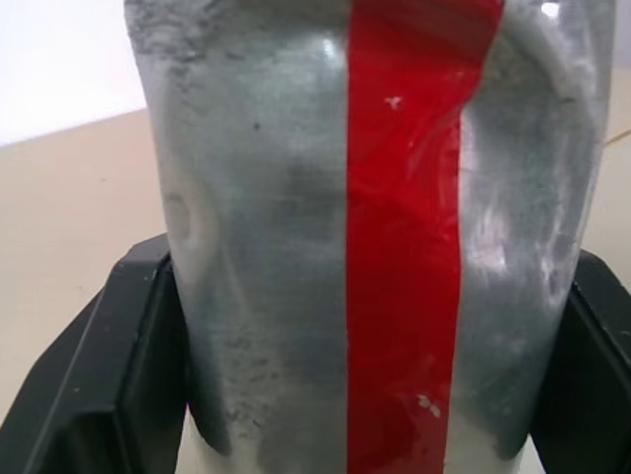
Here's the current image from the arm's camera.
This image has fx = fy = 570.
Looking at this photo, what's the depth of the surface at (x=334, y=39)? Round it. 2 inches
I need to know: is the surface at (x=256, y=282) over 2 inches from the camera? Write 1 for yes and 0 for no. 1
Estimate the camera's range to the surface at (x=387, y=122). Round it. 2 inches
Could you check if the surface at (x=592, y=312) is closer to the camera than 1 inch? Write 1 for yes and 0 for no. 0
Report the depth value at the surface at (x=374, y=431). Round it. 3 inches
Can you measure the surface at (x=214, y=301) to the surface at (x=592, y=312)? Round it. 2 inches
